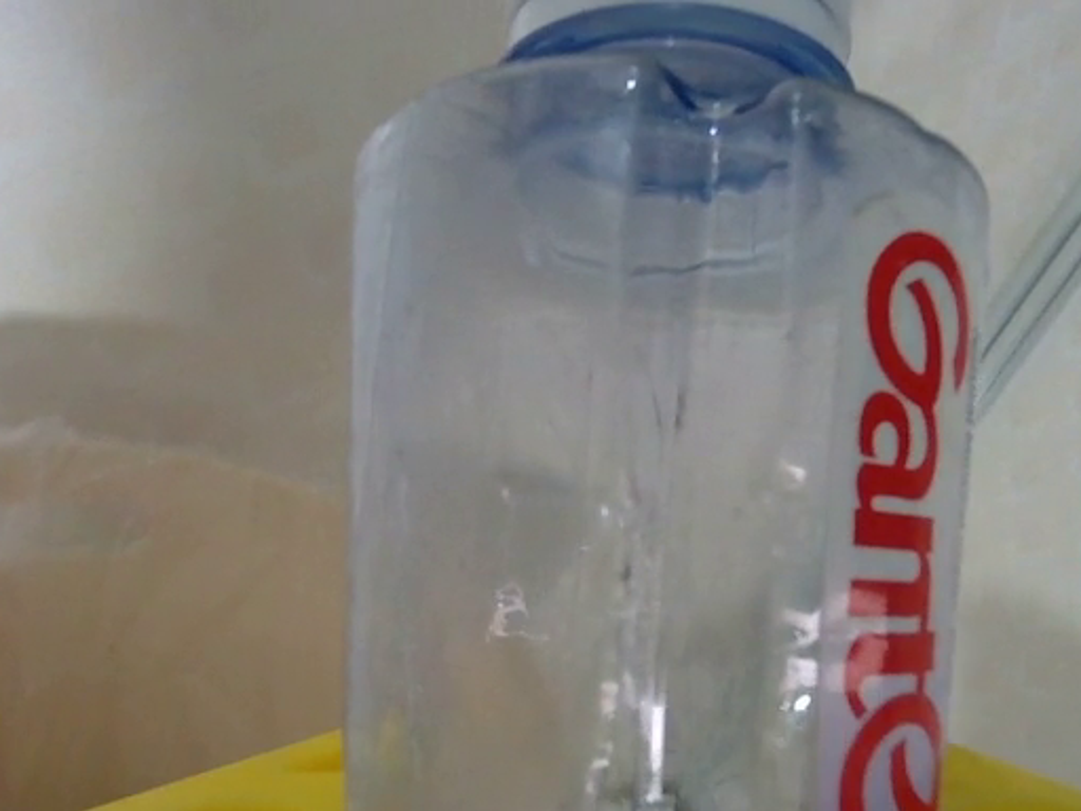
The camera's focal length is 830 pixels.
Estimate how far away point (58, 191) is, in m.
0.312
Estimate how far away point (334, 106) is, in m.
0.338
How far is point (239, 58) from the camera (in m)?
0.313
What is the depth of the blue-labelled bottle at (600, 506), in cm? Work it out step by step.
Actual span ≈ 4.9 cm
Opposite edges: (353, 497), (961, 521)
Span in pixels = √((961 − 353)² + (521 − 497)²) = 608 px
Depth = focal length × actual span ÷ span in pixels = 830 × 4.9 ÷ 608 = 6.7 cm
